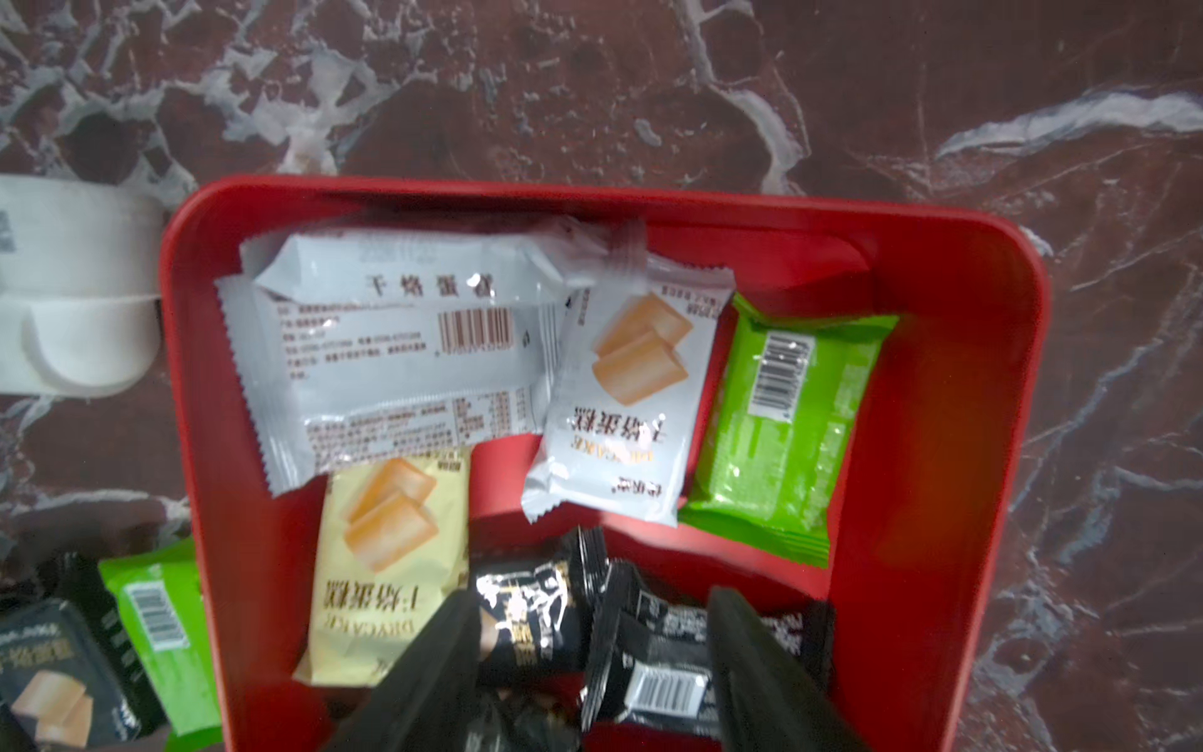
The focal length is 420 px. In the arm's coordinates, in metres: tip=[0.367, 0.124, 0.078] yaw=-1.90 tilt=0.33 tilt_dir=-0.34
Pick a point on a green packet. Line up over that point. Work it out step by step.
Green packet: at (799, 366)
Going straight down, the gripper lands at: (593, 510)
Gap right in the image ~ 0.065 m
Gap up in the image ~ 0.047 m
Image right, in the arm's axes = (cos(yaw), sin(yaw)) = (cos(-1.90), sin(-1.90)) = (-0.323, -0.946)
Image up, in the arm's axes = (-sin(yaw), cos(yaw)) = (0.946, -0.323)
Move = gap right * image right + gap up * image up = 0.065 * (-0.323, -0.946) + 0.047 * (0.946, -0.323) = (0.023, -0.077) m
Goal = tip + move = (0.367, 0.124) + (0.023, -0.077) = (0.390, 0.047) m
Length of the move = sqrt(0.023**2 + (-0.077)**2) = 0.080 m
Lined up before moving (within 0.02 m)? 0.080 >= 0.02, so no
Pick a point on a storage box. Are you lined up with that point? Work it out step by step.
Storage box: at (946, 267)
Going straight down, the gripper lands at: (593, 510)
Gap right in the image ~ 0.089 m
Gap up in the image ~ 0.073 m
Image right, in the arm's axes = (cos(yaw), sin(yaw)) = (cos(-1.90), sin(-1.90)) = (-0.323, -0.946)
Image up, in the arm's axes = (-sin(yaw), cos(yaw)) = (0.946, -0.323)
Move = gap right * image right + gap up * image up = 0.089 * (-0.323, -0.946) + 0.073 * (0.946, -0.323) = (0.040, -0.108) m
Goal = tip + move = (0.367, 0.124) + (0.040, -0.108) = (0.407, 0.016) m
Length of the move = sqrt(0.040**2 + (-0.108)**2) = 0.115 m
Lined up (within 0.02 m)? 0.115 >= 0.02, so no
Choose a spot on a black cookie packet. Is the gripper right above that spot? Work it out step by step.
Black cookie packet: at (536, 596)
Going straight down, the gripper lands at: (593, 510)
Gap right in the image ~ -0.020 m
Gap up in the image ~ -0.029 m
Image right, in the arm's axes = (cos(yaw), sin(yaw)) = (cos(-1.90), sin(-1.90)) = (-0.323, -0.946)
Image up, in the arm's axes = (-sin(yaw), cos(yaw)) = (0.946, -0.323)
Move = gap right * image right + gap up * image up = -0.020 * (-0.323, -0.946) + (-0.029) * (0.946, -0.323) = (-0.021, 0.028) m
Goal = tip + move = (0.367, 0.124) + (-0.021, 0.028) = (0.346, 0.152) m
Length of the move = sqrt((-0.021)**2 + 0.028**2) = 0.035 m
Lined up (within 0.02 m)? 0.035 >= 0.02, so no
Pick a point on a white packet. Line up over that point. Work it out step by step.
White packet: at (636, 338)
Going straight down, the gripper lands at: (593, 510)
Gap right in the image ~ 0.013 m
Gap up in the image ~ 0.054 m
Image right, in the arm's axes = (cos(yaw), sin(yaw)) = (cos(-1.90), sin(-1.90)) = (-0.323, -0.946)
Image up, in the arm's axes = (-sin(yaw), cos(yaw)) = (0.946, -0.323)
Move = gap right * image right + gap up * image up = 0.013 * (-0.323, -0.946) + 0.054 * (0.946, -0.323) = (0.047, -0.030) m
Goal = tip + move = (0.367, 0.124) + (0.047, -0.030) = (0.414, 0.094) m
Length of the move = sqrt(0.047**2 + (-0.030)**2) = 0.056 m
Lined up before moving (within 0.02 m)? 0.056 >= 0.02, so no
